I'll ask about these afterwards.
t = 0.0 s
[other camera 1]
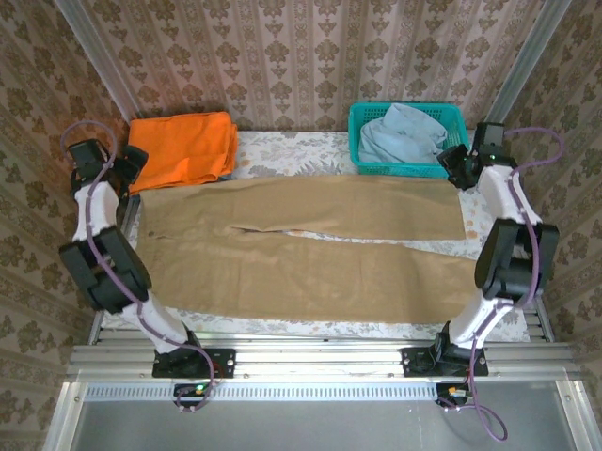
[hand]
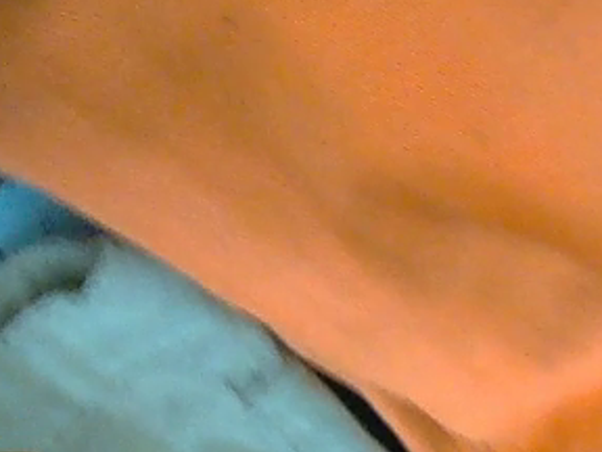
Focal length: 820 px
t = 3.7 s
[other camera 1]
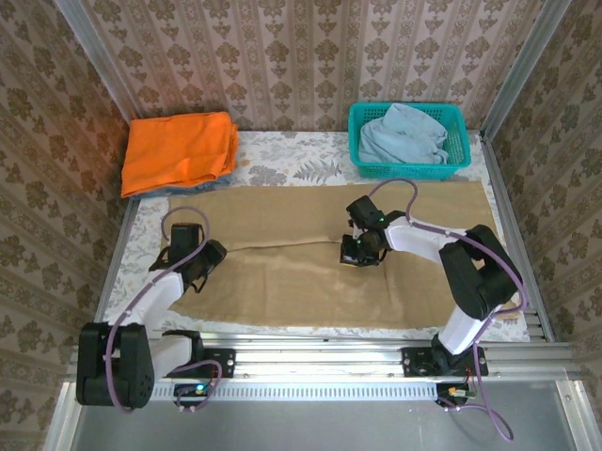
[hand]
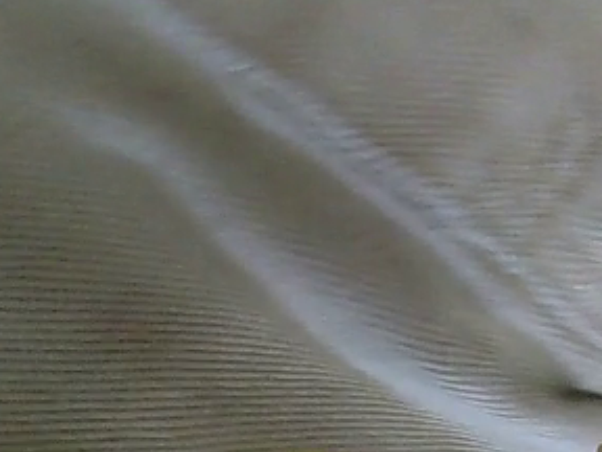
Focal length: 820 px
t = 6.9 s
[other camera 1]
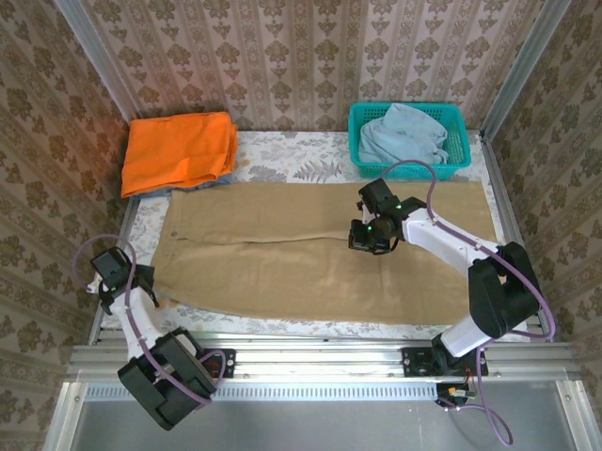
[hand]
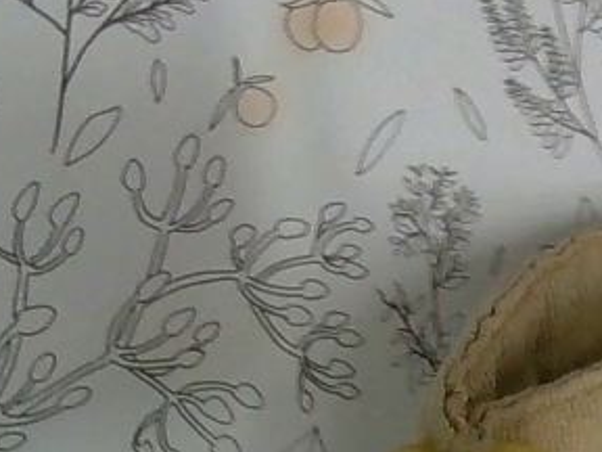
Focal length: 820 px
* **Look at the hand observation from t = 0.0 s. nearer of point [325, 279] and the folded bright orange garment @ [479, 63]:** point [325, 279]
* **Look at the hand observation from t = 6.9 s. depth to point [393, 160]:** 6 inches
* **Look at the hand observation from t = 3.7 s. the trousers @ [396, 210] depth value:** 5 inches
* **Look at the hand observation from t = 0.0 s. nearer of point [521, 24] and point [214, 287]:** point [214, 287]
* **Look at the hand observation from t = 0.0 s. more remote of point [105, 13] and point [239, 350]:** point [239, 350]
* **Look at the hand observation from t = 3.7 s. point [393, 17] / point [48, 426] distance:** 3 inches
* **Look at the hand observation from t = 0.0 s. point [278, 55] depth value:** 8 inches
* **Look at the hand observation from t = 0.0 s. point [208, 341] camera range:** 9 inches
